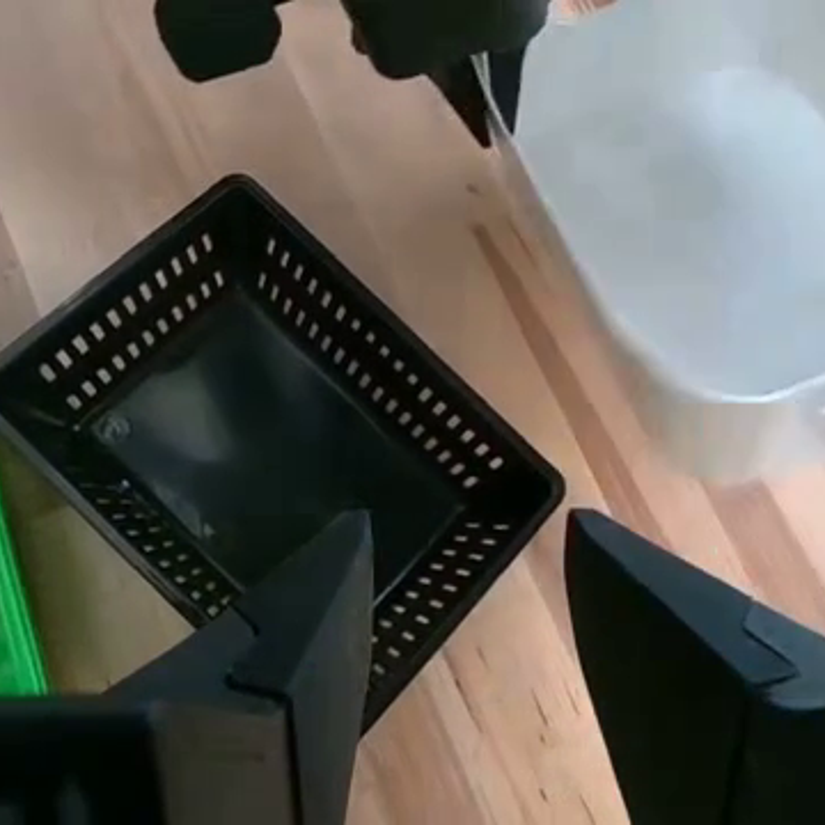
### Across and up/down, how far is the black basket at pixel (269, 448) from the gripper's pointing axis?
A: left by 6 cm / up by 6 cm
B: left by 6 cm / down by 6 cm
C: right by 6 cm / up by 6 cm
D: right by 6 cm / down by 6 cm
B: left by 6 cm / down by 6 cm

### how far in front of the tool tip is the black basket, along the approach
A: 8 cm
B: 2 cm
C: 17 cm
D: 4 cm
C: 17 cm

